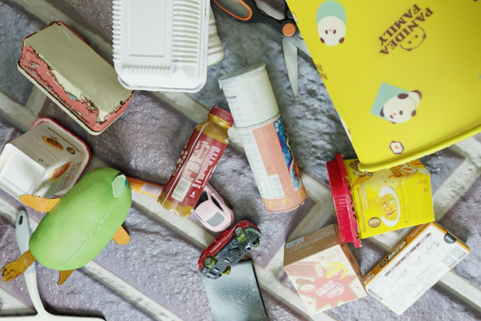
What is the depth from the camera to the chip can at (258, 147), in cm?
66.1
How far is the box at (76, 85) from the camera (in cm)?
68.0
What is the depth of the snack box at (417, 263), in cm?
69.7
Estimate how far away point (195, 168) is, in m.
0.661
